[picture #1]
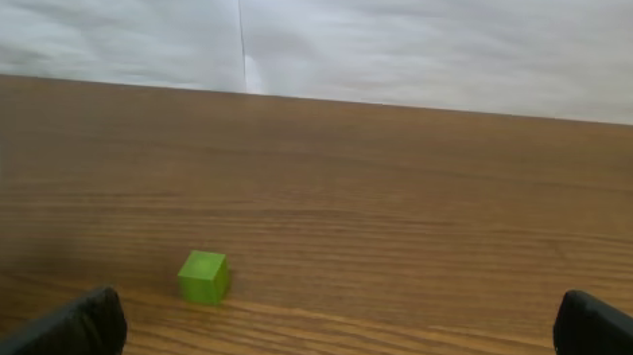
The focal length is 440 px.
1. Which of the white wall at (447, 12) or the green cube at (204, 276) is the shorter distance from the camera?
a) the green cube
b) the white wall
a
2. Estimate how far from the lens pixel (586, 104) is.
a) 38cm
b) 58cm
b
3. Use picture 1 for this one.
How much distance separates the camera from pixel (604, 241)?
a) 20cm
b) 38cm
b
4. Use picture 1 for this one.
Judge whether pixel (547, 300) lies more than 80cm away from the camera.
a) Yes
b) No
b
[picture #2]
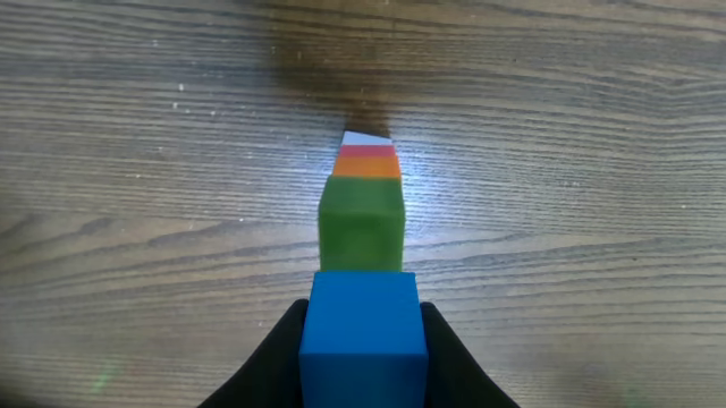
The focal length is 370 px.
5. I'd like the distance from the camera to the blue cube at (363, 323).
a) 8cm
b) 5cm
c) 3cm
a
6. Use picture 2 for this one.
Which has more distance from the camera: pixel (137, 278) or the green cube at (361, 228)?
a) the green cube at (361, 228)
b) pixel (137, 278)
b
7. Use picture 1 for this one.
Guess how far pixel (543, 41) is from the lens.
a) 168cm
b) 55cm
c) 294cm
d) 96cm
b
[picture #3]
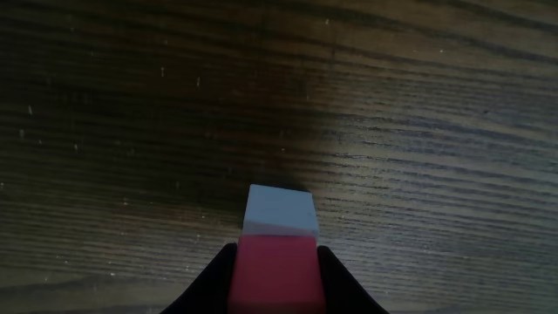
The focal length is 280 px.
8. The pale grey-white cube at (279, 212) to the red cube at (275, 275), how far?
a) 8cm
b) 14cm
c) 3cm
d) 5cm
c
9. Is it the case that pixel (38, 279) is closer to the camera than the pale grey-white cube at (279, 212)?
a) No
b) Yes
a
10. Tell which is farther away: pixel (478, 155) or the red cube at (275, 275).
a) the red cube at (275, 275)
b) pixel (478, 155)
b
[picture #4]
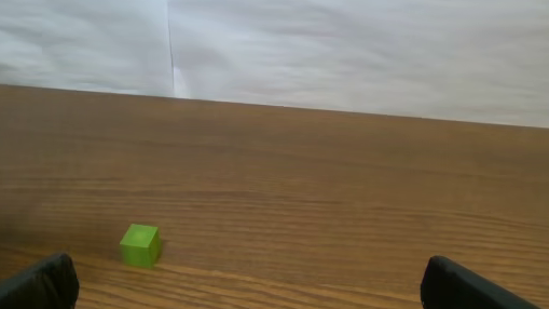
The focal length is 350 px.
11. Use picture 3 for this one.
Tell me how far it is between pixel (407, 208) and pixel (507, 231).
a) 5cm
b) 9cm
a
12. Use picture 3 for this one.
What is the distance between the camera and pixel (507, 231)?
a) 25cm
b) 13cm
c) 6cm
b
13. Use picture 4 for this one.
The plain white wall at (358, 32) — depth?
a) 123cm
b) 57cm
b
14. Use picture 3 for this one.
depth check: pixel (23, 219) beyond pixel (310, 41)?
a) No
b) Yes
b
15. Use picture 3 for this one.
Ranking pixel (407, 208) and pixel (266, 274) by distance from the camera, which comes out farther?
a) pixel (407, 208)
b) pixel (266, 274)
a
